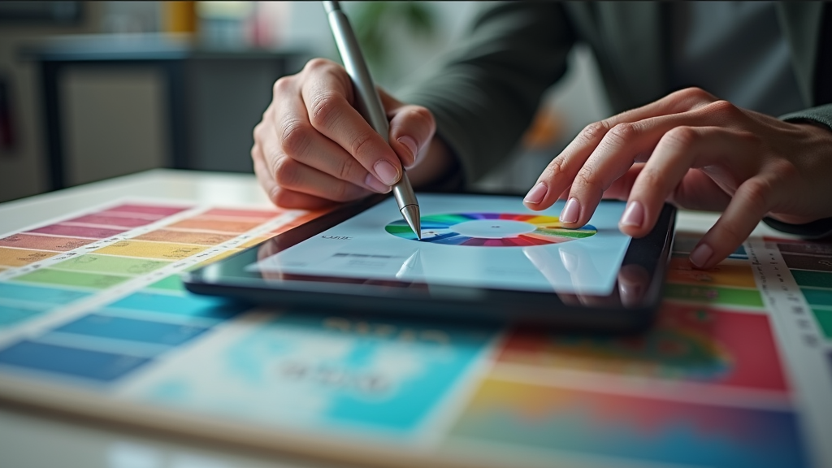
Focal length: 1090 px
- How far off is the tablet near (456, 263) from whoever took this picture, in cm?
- approx. 53.3 cm
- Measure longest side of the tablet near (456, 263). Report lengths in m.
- approx. 0.230 m
